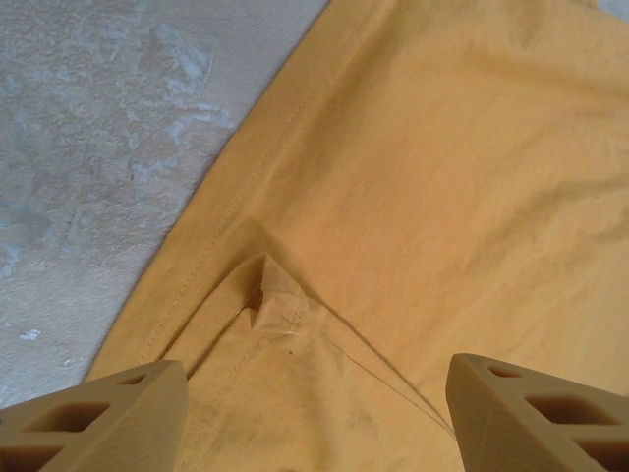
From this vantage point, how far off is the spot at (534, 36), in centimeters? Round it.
24 cm
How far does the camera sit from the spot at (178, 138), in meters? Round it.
0.14 m
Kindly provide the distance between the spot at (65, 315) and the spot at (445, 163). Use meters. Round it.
0.19 m
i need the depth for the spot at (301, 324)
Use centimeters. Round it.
14 cm
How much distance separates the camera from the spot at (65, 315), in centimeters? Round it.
13 cm
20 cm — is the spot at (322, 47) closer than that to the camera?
Yes
